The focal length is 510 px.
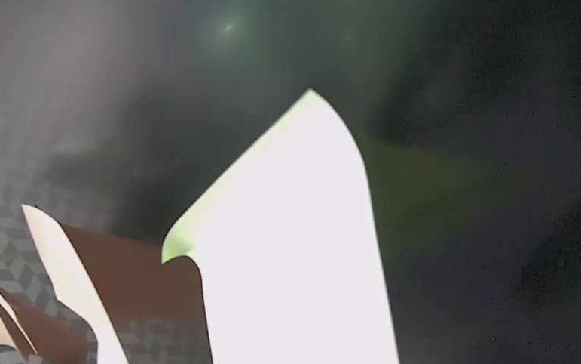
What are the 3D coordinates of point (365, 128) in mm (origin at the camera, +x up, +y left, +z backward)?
(9, -13, -90)

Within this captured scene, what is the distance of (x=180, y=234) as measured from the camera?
13.7 cm

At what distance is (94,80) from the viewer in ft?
0.381

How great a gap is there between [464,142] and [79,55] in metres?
0.084

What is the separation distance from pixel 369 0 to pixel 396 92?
0.014 meters

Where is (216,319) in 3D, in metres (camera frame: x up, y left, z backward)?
(-0.035, 0.020, -0.135)

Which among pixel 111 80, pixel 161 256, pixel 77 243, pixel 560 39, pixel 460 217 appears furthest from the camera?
pixel 77 243

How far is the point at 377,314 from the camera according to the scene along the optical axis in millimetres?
95

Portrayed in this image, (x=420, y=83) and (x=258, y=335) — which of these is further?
(x=258, y=335)

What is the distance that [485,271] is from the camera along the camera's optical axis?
0.097m

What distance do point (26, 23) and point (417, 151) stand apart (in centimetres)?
9.2

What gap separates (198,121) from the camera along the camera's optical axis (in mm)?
109

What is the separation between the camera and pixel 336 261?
0.101 meters

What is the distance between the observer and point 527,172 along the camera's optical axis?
81 millimetres

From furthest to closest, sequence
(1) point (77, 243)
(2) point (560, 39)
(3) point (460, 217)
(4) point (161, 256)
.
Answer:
(1) point (77, 243) → (4) point (161, 256) → (3) point (460, 217) → (2) point (560, 39)

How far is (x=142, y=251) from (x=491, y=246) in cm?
10.2

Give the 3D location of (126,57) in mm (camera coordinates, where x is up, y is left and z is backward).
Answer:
(25, 36, -107)

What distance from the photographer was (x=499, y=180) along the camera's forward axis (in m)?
0.084

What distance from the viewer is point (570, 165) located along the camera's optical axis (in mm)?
77

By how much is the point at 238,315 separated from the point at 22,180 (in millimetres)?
96

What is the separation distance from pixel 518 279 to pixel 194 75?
7.0 centimetres

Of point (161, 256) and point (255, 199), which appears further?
point (161, 256)

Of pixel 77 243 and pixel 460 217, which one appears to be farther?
pixel 77 243
